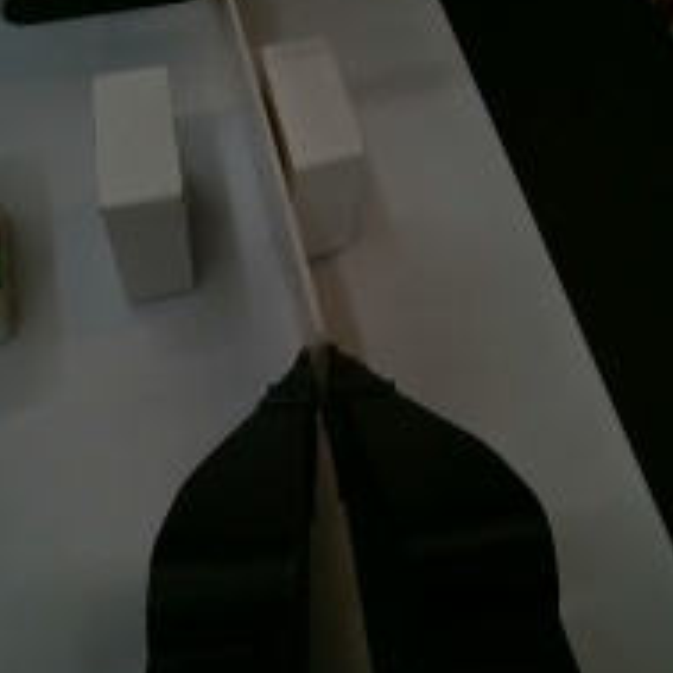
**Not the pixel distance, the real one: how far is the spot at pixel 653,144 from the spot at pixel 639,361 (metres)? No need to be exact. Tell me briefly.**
Somewhere around 0.07 m.

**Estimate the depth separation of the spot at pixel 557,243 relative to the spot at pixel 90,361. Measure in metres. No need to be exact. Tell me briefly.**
Around 0.03 m, I think.

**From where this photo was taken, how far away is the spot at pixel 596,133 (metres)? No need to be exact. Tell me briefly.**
0.20 m.

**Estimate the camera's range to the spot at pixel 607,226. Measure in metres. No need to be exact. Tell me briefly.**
About 0.19 m from the camera.

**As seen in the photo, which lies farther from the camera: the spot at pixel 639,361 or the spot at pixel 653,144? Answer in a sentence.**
My answer is the spot at pixel 653,144.

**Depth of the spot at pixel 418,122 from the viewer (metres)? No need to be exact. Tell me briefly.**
Depth: 0.20 m.

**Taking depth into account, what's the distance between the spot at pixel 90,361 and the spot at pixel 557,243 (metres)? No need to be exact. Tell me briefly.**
0.15 m

